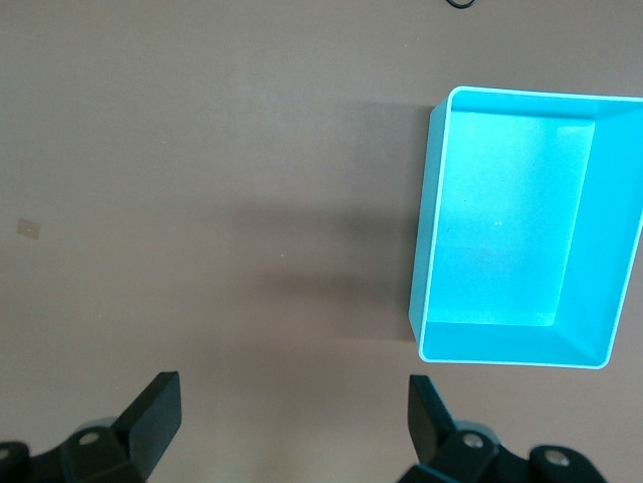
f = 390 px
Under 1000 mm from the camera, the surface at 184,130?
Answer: yep
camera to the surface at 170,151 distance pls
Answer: It's 517 mm away.
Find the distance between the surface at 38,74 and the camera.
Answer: Looks like 494 mm.
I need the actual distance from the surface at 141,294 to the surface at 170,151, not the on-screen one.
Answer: ~209 mm
